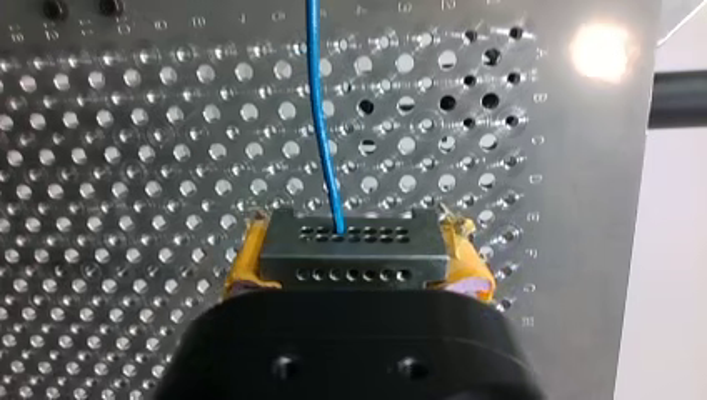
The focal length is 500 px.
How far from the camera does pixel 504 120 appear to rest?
0.857ft

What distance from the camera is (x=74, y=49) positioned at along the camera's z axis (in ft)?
0.86

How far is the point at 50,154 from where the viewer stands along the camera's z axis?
11.14 inches

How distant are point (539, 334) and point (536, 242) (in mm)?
59

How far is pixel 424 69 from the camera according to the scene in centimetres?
25.5

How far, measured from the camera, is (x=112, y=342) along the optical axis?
0.32 m

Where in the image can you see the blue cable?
[322, 125]

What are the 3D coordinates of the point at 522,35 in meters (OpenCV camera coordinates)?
(0.082, -0.087, 0.247)

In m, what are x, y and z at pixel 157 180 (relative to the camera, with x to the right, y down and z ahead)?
(-0.110, -0.018, 0.281)

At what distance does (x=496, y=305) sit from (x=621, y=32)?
0.516 ft

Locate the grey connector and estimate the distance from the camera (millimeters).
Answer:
[350, 269], 112 millimeters

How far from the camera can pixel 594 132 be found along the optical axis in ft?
0.84

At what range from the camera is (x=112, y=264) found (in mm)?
301

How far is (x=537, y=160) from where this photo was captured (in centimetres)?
26.6

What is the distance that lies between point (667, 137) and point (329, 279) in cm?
25.3

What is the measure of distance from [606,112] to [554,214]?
0.190ft
